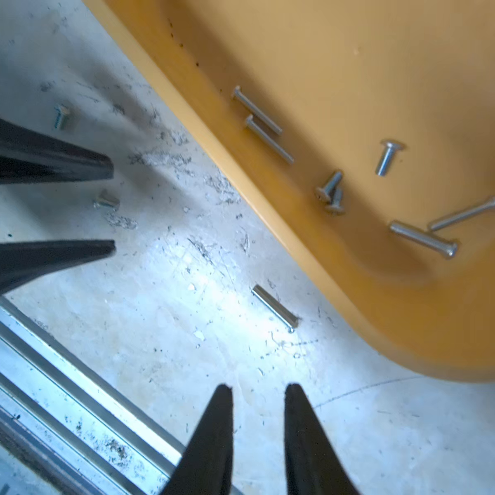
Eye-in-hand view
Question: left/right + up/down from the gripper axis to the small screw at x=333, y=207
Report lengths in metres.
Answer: The gripper should go 0.045 metres to the right and 0.040 metres up.

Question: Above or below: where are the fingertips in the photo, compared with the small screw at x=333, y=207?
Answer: The fingertips appear below the small screw at x=333, y=207 in the photo.

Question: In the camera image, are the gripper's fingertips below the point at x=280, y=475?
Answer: No.

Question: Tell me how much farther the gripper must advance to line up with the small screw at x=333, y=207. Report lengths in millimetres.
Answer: Looks like 73 millimetres.

